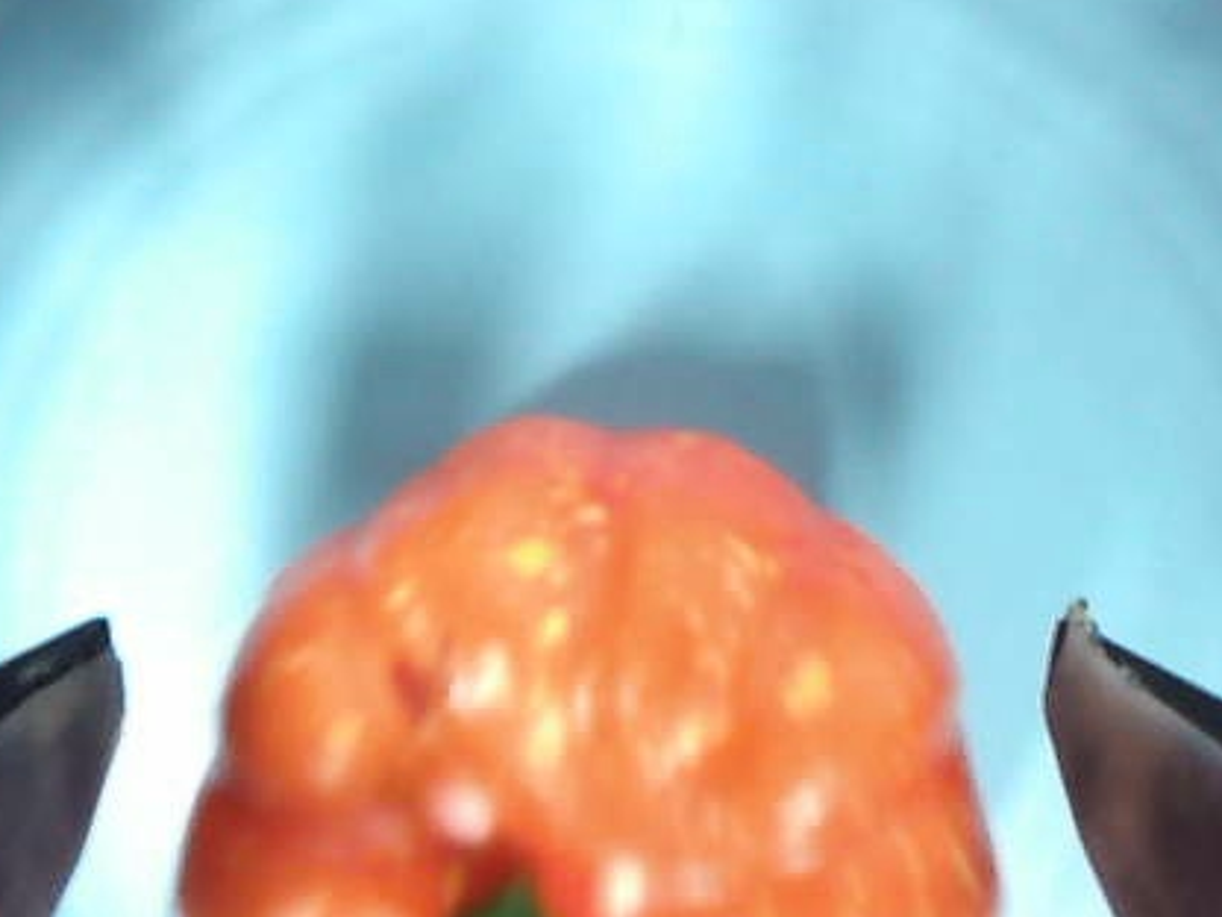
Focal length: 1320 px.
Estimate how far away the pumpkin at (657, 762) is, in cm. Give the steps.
Physical size ≈ 6.5 cm
Edge pixels: (221, 762), (967, 762)
Size in pixels = 967 - 221 = 746 px
Depth = focal length · physical size / size in pixels = 1320 · 6.5 / 746 = 11.5 cm
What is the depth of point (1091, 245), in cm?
15.9
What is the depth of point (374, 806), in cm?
11.0
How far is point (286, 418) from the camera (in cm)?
16.6
